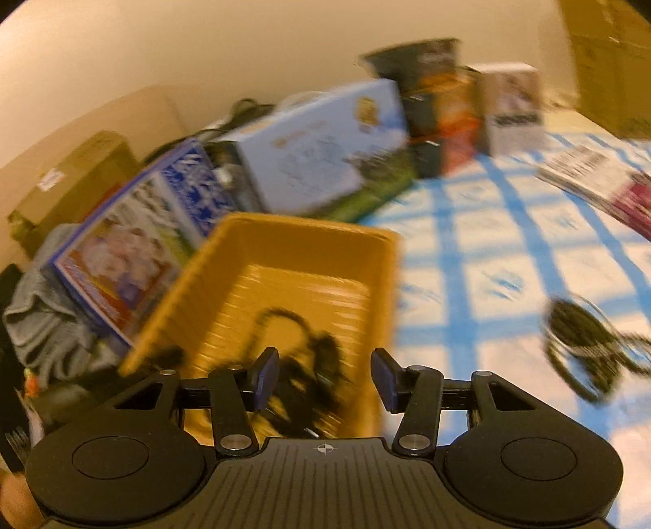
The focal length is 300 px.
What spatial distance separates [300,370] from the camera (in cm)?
25.1

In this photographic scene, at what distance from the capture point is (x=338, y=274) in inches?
14.48

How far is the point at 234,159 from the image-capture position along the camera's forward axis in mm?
361

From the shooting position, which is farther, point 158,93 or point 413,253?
point 158,93

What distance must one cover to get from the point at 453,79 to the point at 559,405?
525 millimetres

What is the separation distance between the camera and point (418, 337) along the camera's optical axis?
0.282m

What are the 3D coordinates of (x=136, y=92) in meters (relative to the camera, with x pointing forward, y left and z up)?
(0.934, 0.809, 0.814)

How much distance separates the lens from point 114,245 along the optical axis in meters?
0.278

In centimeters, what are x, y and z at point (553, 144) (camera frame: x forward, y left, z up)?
(47.8, -50.6, 30.2)

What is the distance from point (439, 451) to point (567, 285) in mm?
308

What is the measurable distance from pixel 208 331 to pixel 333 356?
14.5 cm

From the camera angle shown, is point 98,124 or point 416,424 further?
point 98,124

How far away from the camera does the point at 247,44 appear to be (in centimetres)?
91.0

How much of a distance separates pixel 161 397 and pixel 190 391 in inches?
0.47

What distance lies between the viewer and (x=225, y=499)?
0.131 feet

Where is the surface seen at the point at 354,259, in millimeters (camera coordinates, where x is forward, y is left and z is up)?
(353, -36, 25)

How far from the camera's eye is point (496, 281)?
0.963ft

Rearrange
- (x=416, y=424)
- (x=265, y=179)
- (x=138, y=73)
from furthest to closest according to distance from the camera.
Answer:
(x=138, y=73), (x=265, y=179), (x=416, y=424)

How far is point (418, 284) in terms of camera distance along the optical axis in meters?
0.335

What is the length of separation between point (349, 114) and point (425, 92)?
0.154m

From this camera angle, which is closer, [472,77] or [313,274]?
[313,274]

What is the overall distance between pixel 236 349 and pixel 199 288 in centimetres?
7.5

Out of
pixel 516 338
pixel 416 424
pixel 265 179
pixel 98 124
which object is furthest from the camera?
pixel 98 124
